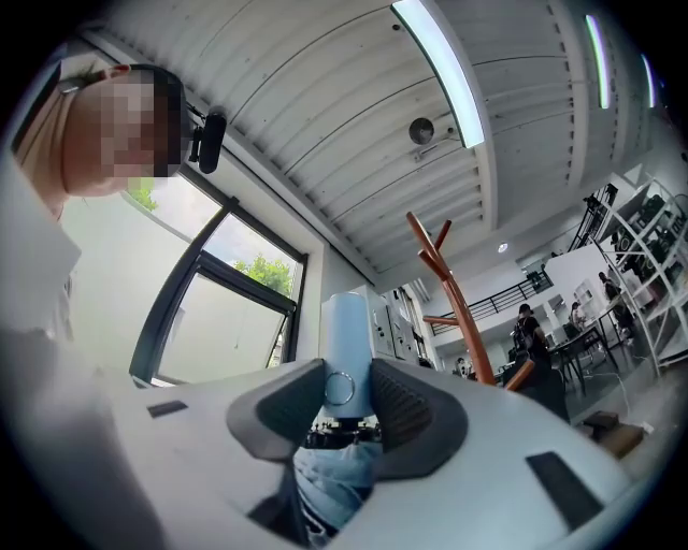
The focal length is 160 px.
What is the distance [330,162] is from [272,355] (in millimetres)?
1834

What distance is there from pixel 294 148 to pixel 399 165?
101.6 cm

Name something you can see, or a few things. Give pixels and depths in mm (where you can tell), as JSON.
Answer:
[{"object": "coat stand", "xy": [457, 301], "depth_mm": 318}, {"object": "handle", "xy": [347, 349], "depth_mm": 105}, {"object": "blue fabric", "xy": [333, 487]}]

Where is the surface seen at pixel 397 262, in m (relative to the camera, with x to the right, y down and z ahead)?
(0.786, -0.271, 2.509)

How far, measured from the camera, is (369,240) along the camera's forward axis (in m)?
2.13

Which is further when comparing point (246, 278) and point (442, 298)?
point (442, 298)

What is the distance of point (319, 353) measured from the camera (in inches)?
40.92

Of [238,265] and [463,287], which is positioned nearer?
[238,265]

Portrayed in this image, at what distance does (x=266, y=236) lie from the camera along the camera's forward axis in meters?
1.51

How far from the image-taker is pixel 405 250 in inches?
91.13

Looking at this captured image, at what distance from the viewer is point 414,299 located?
6364 millimetres

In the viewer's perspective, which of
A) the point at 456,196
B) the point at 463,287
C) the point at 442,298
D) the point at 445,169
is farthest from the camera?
the point at 442,298

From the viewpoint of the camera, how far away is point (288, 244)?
1.72 meters

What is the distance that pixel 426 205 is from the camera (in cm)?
172.2

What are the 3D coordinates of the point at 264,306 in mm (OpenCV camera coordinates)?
(-720, 235, 1313)

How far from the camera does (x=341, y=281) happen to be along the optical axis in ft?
5.86

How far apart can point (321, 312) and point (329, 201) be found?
3.928 feet

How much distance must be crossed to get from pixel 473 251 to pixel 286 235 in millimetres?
2497
